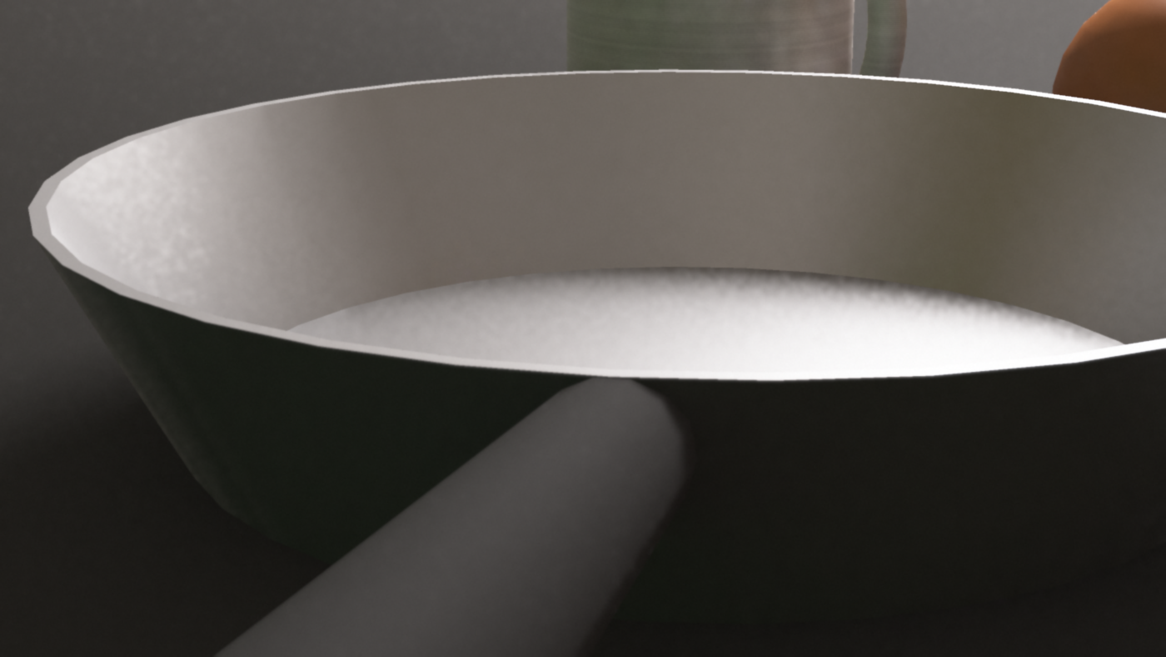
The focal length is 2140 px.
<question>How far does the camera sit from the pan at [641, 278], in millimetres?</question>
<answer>481 mm</answer>
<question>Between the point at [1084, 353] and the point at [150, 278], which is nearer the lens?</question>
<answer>the point at [1084, 353]</answer>
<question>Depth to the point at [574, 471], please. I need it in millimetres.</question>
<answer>214 mm</answer>
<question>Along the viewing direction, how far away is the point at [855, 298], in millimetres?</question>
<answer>465 mm</answer>
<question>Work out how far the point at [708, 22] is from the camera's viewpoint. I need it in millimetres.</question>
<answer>558 mm</answer>
